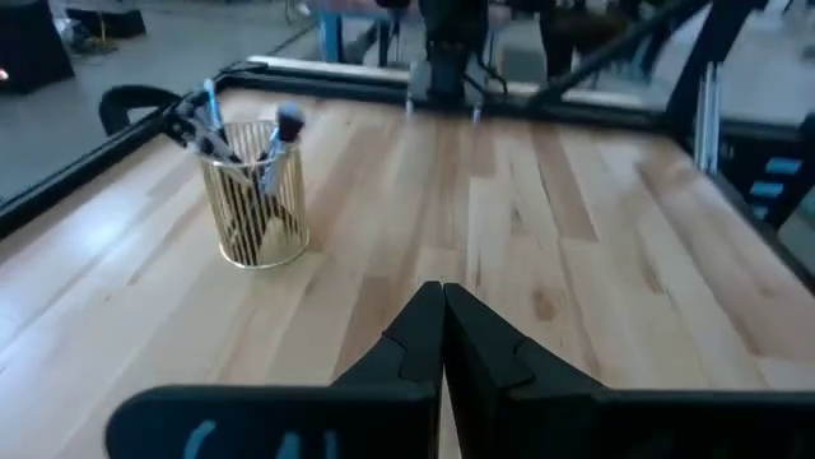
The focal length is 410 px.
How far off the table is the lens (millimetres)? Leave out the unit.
254
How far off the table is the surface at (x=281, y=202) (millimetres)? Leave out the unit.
60
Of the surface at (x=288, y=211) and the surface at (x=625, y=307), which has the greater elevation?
surface at (x=288, y=211)
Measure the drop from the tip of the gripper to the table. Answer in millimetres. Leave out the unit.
172
